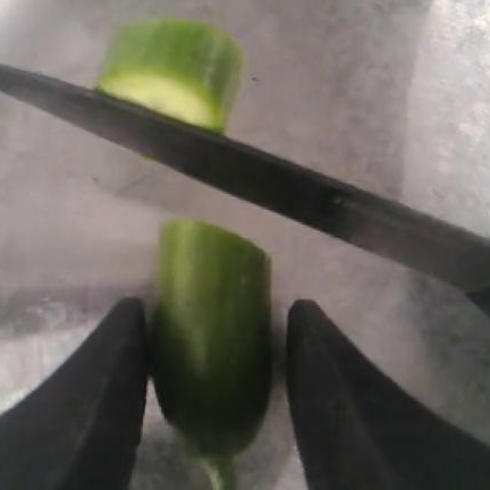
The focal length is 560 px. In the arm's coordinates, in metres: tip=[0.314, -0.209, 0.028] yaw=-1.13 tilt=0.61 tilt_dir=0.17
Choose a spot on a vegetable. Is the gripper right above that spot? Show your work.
Vegetable: at (212, 314)
Where the gripper would land: (217, 341)
Error right in the image ≈ -0.004 m
Error up in the image ≈ 0.005 m
Image right, in the arm's axes = (cos(yaw), sin(yaw)) = (cos(-1.13), sin(-1.13)) = (0.427, -0.904)
Image up, in the arm's axes = (-sin(yaw), cos(yaw)) = (0.904, 0.427)
Move = error right × image right + error up × image up = -0.004 × (0.427, -0.904) + 0.005 × (0.904, 0.427) = (0.003, 0.006) m
Goal = tip + move = (0.314, -0.209) + (0.003, 0.006) = (0.317, -0.203) m
Distance to move = √(0.003² + 0.006²) = 0.007 m
Lined up (within 0.02 m)? 0.007 < 0.02, so yes
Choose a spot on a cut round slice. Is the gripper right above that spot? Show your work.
Cut round slice: at (177, 67)
Where the gripper would land: (217, 341)
Error right in the image ≈ -0.011 m
Error up in the image ≈ 0.056 m
Image right, in the arm's axes = (cos(yaw), sin(yaw)) = (cos(-1.13), sin(-1.13)) = (0.427, -0.904)
Image up, in the arm's axes = (-sin(yaw), cos(yaw)) = (0.904, 0.427)
Move = error right × image right + error up × image up = -0.011 × (0.427, -0.904) + 0.056 × (0.904, 0.427) = (0.046, 0.034) m
Goal = tip + move = (0.314, -0.209) + (0.046, 0.034) = (0.360, -0.175) m
Distance to move = √(0.046² + 0.034²) = 0.057 m
Lined up (within 0.02 m)? 0.057 ≥ 0.02, so no
